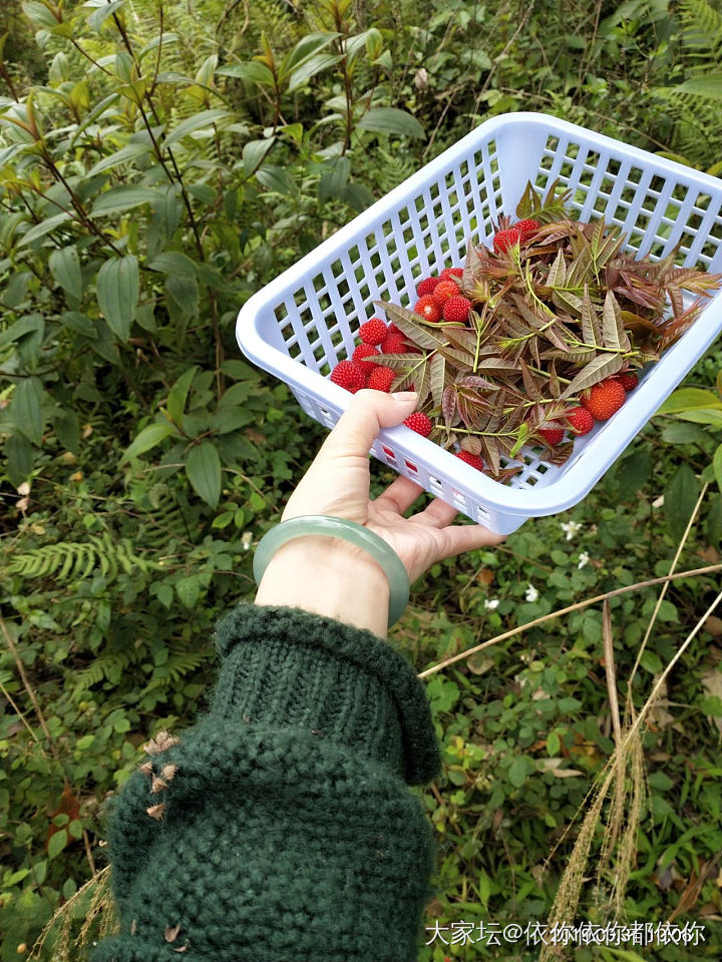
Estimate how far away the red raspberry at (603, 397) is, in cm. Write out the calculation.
Edge pixels: (622, 382), (590, 414)
True span ≈ 2.5 cm
Span in pixels = √((622 - 590)² + (414 - 382)²) = 45 px
Focal length ≈ 740 px
Distance from the camera = focal length × true span / span in pixels = 740 × 2.5 / 45 = 41.1 cm
